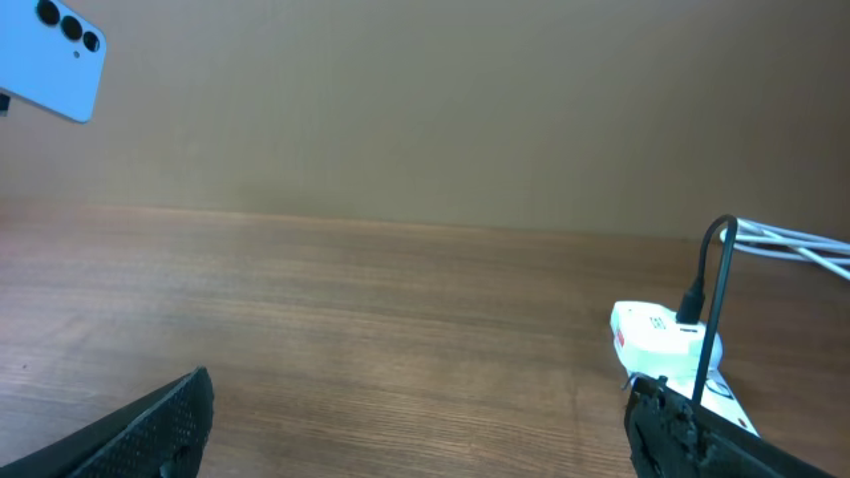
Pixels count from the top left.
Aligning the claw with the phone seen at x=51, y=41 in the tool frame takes 204 millimetres to the left and 72 millimetres up.
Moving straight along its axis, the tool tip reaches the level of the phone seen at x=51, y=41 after 185 millimetres.
